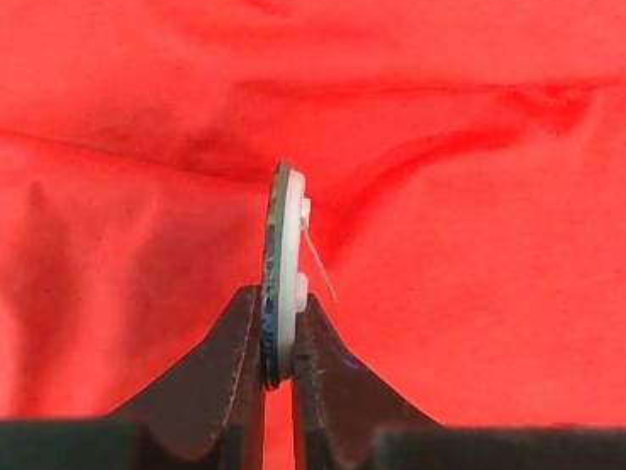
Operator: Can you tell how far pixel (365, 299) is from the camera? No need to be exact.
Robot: The camera is 19cm from pixel (365, 299).
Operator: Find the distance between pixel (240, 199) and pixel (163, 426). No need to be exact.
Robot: Close to 11cm.
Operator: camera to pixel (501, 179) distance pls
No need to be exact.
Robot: About 19cm.
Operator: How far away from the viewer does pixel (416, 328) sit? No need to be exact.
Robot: It's 20cm away.
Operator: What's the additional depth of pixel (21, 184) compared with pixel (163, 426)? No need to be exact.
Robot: 11cm.
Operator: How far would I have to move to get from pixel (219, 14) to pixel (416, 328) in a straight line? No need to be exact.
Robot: I'd say 11cm.
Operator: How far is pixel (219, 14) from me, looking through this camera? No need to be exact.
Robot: I'd say 18cm.
